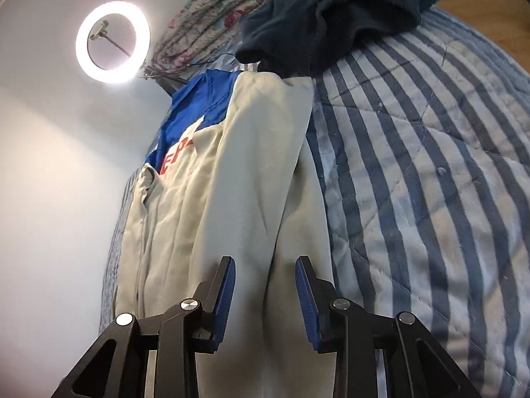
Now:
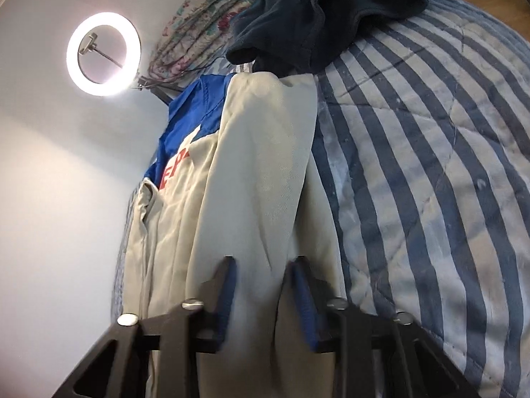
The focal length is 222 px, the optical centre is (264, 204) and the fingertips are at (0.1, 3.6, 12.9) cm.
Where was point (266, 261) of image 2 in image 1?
[263, 229]
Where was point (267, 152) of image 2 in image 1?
[269, 141]
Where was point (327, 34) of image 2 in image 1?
[328, 43]
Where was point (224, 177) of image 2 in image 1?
[230, 162]
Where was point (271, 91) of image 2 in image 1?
[275, 90]
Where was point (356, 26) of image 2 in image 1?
[353, 38]
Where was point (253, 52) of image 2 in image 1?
[260, 54]
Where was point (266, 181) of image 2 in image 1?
[267, 165]
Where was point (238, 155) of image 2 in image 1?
[243, 143]
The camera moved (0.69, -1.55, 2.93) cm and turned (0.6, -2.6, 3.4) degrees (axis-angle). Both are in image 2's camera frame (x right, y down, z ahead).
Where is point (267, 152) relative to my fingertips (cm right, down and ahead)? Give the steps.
In image 1: (269, 141)
Lens distortion: too large to triangulate
Estimated depth ~ 14.6 cm
Right of the camera = (x - centre x) * depth / focal length = (267 - 264) * 14.6 / 222 = 0.2 cm
Down from the camera = (y - centre y) * depth / focal length = (152 - 204) * 14.6 / 222 = -3.4 cm
From the fingertips = (right, down, depth) - fingertips = (0.2, -3.4, 14.6) - (0.1, 3.6, 12.9) = (0.1, -7.0, 1.7) cm
Between the fingers? no
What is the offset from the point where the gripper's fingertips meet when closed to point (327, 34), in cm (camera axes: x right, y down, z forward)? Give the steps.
In image 1: (328, 43)
Lens distortion: too large to triangulate
Estimated depth ~ 17.6 cm
Right of the camera ~ 6.7 cm
Down from the camera ~ -17.8 cm
From the fingertips = (right, down, depth) - fingertips = (6.7, -17.8, 17.6) - (0.1, 3.6, 12.9) = (6.6, -21.4, 4.7) cm
Between the fingers? no
